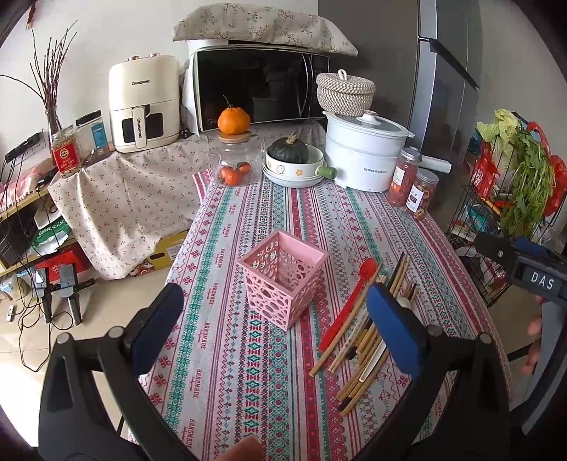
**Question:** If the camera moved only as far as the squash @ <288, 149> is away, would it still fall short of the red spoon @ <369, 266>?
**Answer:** No

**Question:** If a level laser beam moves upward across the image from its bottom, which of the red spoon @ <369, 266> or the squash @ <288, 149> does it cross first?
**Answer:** The red spoon

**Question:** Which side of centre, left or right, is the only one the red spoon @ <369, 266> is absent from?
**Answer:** Left

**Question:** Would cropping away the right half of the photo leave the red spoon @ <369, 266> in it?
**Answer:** No

